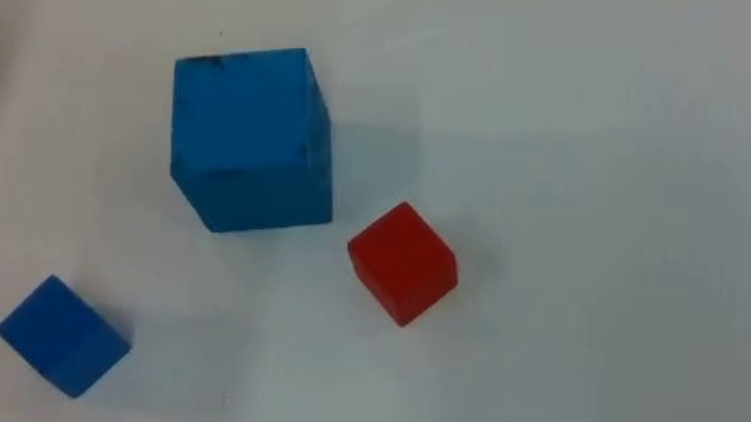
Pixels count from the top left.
the small blue cube at (63, 334) how wide
Roughly is fine. Reply in plain English.
From the image, the width of the small blue cube at (63, 334) is estimated at 4 centimeters.

Quick check: the small red cube at (402, 263) wider than 1.5 centimeters?
Yes.

What depth would a depth sensor at the camera report for the small red cube at (402, 263)? Roughly is fine. Reply in plain English.
From the lens, the small red cube at (402, 263) is about 36 centimeters away.

Compute the norm of the vector from the big blue cube at (251, 138) to the small blue cube at (63, 334). Roughly is fine. Reply in plain English.
Straight-line distance, the big blue cube at (251, 138) to the small blue cube at (63, 334): 10 centimeters.

